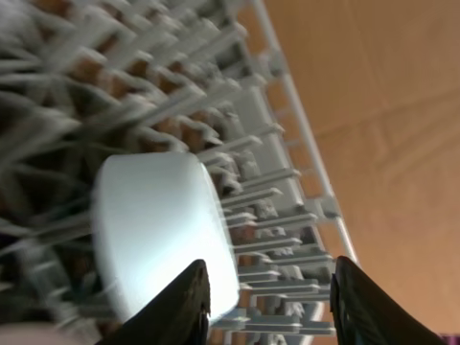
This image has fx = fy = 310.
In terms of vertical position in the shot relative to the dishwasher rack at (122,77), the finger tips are further down.
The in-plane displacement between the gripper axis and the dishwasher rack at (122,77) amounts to 0.122 metres left and 0.035 metres up.
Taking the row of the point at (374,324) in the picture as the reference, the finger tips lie above it.
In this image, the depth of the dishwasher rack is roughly 0.261 metres.
